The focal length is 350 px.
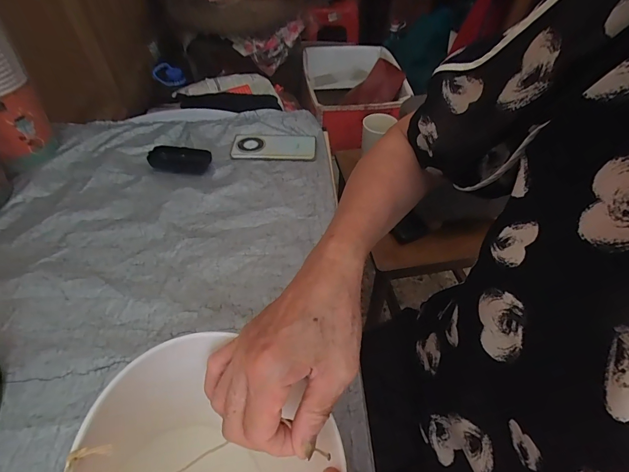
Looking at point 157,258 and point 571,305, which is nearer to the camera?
point 571,305

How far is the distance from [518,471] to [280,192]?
1.527 feet

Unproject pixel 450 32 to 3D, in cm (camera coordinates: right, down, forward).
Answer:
(71.5, -107.1, 182.7)

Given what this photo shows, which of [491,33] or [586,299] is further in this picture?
[491,33]

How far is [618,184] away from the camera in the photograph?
19.4 centimetres

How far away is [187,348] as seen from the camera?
0.258 m

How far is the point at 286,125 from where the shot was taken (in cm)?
73.0

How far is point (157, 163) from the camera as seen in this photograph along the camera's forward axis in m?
0.624

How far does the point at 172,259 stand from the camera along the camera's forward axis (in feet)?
1.621

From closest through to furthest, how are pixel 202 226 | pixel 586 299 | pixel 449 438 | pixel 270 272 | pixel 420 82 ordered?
1. pixel 586 299
2. pixel 449 438
3. pixel 270 272
4. pixel 202 226
5. pixel 420 82

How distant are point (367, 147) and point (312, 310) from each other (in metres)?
0.741

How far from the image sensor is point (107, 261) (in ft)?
1.601

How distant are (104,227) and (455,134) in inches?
19.81

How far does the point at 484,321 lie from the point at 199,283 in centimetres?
35.0

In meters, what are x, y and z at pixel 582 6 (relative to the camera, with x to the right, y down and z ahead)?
(0.169, -0.144, 0.219)

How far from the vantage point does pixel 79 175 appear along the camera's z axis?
1.965 ft

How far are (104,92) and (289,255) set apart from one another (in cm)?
89.7

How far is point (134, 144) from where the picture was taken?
664 millimetres

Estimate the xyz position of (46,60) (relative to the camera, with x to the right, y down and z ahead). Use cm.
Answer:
(-68.2, -44.6, 88.3)

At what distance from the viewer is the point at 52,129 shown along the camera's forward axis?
2.153 ft

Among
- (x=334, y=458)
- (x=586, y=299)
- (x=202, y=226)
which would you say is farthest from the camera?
(x=202, y=226)

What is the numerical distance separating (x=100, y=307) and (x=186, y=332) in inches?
4.63

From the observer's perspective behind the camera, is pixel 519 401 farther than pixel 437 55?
No
